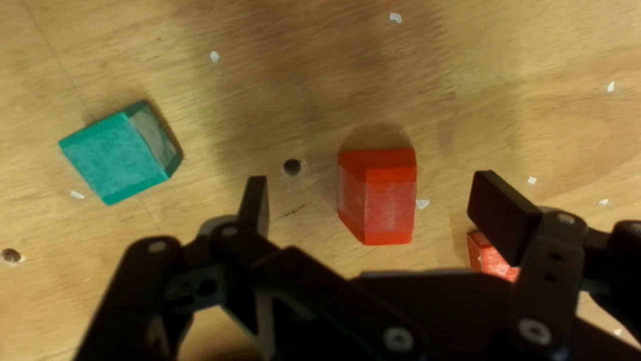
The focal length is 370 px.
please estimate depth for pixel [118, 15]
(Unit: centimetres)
16.6 cm.

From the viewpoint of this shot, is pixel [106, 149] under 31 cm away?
Yes.

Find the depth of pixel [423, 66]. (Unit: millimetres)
179 mm.

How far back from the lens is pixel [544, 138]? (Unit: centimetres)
19.3 cm.

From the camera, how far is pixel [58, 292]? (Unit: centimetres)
21.2 cm.

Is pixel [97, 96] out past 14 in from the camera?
No.

